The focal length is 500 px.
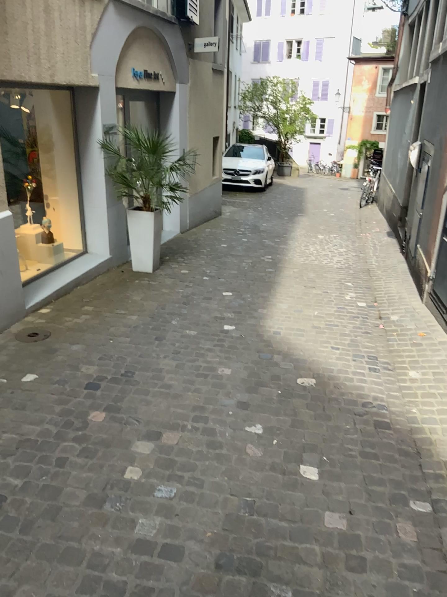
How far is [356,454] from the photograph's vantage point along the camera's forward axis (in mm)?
2615

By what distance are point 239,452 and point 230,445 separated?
74 mm

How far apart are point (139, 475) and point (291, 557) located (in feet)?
2.62

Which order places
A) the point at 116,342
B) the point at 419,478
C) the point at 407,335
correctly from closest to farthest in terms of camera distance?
the point at 419,478
the point at 116,342
the point at 407,335

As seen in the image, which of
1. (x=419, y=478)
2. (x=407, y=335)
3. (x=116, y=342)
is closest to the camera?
(x=419, y=478)

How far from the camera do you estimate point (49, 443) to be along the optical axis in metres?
2.57

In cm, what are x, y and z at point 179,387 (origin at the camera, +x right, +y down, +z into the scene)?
(-28, 61, 320)

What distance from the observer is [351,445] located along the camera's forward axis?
2.69 meters

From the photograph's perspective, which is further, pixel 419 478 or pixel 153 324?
pixel 153 324

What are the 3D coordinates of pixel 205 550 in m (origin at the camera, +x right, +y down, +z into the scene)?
(-0.07, 1.02, 1.97)

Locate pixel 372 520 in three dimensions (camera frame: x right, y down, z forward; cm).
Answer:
(66, 100, 218)

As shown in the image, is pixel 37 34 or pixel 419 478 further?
pixel 37 34

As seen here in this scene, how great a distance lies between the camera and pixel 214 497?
226 centimetres

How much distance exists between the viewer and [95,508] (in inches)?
84.6

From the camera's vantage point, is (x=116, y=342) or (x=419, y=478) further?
(x=116, y=342)

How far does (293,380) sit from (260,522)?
1354 millimetres

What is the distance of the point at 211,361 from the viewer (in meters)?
3.59

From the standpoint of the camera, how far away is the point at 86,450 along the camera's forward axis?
2.53 m

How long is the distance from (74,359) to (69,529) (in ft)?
5.29

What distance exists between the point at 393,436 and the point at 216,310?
220 centimetres

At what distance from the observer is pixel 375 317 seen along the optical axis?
462 centimetres

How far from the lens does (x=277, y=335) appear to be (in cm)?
412

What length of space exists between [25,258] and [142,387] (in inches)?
63.6
